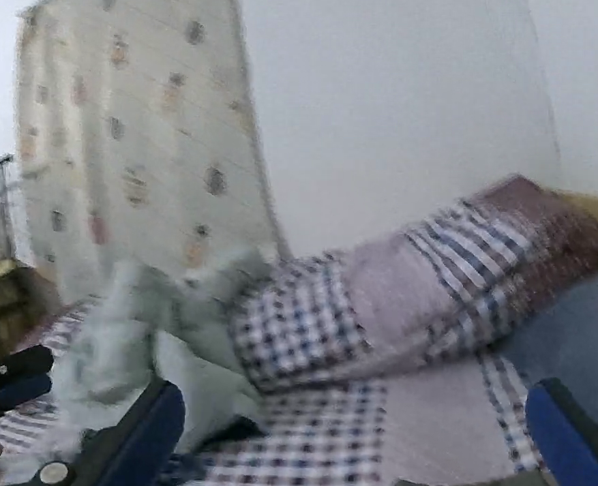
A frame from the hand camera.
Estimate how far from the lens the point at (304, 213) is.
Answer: around 1472 mm
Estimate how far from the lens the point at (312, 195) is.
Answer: around 1460 mm
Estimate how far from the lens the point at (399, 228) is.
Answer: around 1417 mm
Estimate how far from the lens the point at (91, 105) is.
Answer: around 1552 mm
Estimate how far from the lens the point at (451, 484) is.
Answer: around 596 mm
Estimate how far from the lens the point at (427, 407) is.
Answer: around 852 mm
